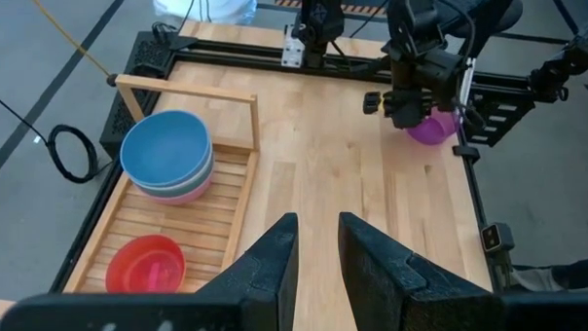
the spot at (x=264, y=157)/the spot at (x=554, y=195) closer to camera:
spot at (x=264, y=157)
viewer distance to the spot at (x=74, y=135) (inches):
63.5
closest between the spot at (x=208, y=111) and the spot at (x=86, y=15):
spot at (x=208, y=111)
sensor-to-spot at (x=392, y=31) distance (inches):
21.3
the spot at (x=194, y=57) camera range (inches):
33.0
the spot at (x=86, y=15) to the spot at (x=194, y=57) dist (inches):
82.9
